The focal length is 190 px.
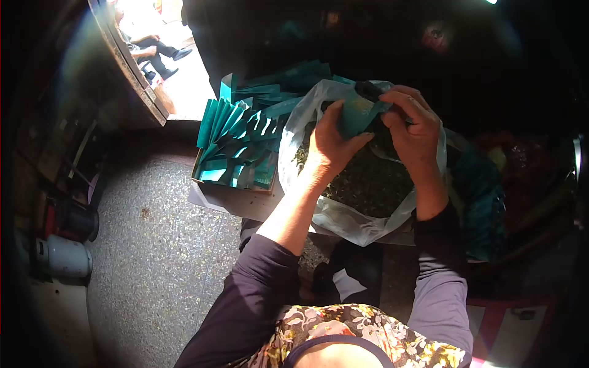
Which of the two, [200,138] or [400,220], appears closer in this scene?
[400,220]

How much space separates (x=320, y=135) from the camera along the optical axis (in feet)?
0.907

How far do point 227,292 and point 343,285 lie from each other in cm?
30.8

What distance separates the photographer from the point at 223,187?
443 millimetres

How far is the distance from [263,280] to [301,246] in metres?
0.084

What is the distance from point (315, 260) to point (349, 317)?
698 millimetres

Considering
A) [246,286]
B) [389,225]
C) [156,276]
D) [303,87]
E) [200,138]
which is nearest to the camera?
[246,286]

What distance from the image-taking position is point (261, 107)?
46.4 centimetres

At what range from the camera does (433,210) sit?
0.216 m

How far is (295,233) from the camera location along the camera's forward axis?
27.8 cm

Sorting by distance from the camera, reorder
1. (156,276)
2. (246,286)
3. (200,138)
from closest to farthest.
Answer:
1. (246,286)
2. (200,138)
3. (156,276)

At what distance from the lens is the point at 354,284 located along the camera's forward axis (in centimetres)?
40.2

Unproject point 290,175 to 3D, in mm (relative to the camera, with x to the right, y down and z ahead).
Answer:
(-17, -12, 358)

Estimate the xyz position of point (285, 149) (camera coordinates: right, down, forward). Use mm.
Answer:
(-27, -62, 356)

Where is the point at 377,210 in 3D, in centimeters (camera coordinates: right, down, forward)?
(16.3, 6.1, 37.1)

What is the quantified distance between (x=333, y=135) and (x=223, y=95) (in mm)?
389

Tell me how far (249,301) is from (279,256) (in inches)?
3.22

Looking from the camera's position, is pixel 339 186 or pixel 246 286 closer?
pixel 246 286

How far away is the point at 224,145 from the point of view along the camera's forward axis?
1.216 ft

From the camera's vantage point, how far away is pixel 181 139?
2116 millimetres

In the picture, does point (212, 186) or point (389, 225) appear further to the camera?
point (212, 186)

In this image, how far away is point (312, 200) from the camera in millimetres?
286

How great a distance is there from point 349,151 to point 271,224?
164mm
